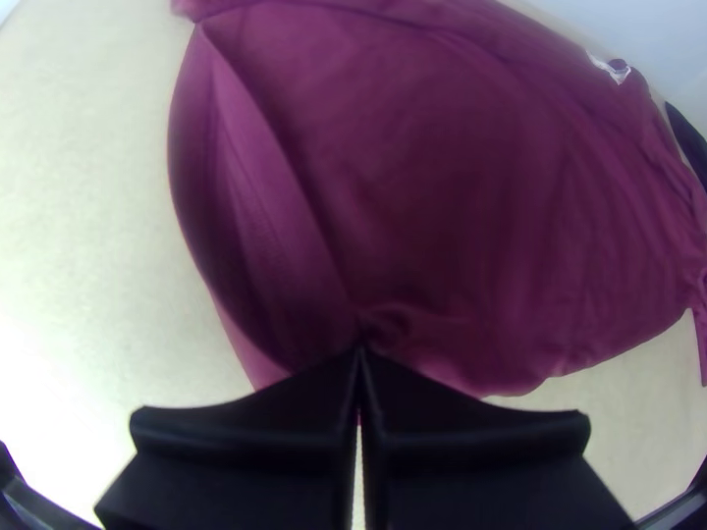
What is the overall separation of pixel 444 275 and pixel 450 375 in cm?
4.1

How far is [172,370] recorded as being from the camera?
0.090 metres

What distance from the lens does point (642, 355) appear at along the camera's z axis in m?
0.157

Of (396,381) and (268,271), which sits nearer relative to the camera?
(396,381)

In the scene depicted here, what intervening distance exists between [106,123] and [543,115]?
0.829 ft

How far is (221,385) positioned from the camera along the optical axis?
0.305 feet

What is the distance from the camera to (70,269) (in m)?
0.086

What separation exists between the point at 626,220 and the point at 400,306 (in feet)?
0.655

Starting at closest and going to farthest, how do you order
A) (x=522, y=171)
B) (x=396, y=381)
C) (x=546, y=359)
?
(x=396, y=381), (x=546, y=359), (x=522, y=171)

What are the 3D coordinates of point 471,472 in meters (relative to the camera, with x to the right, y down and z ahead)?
(0.016, 0.029, 0.039)

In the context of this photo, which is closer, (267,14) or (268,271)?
(268,271)

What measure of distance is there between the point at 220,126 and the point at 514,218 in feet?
0.468

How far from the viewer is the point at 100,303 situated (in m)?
0.087

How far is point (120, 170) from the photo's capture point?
0.099 metres

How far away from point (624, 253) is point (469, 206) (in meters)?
0.136

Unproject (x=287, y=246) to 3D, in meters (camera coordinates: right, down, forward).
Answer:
(-0.024, -0.007, 0.122)

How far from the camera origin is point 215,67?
0.131m

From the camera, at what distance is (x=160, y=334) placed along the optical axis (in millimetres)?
91

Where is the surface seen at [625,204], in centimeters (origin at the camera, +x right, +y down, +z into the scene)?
(20.6, -4.7, 19.3)

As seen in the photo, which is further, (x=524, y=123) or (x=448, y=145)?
(x=524, y=123)

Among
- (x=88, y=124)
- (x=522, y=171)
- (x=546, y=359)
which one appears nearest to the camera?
(x=88, y=124)

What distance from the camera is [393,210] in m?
0.138

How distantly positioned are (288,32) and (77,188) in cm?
14.0
